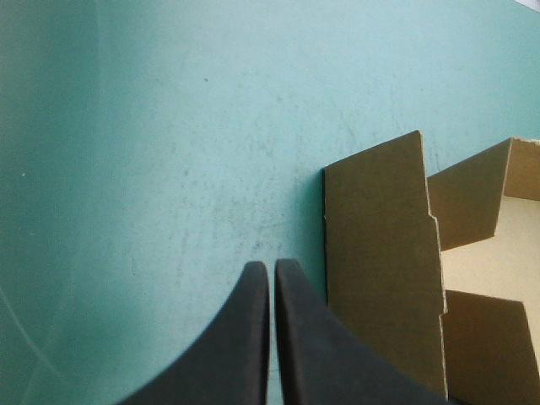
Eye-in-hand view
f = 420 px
- what is distance of point (431, 99) to the camera
[mm] A rough figure will do. Digits only.
= 442
- what is distance of point (209, 389) to the camera
[mm] A rough figure will do. Digits only.
= 62
- what is distance of point (60, 386) to the camera
[mm] A rough figure will do. Digits only.
= 253
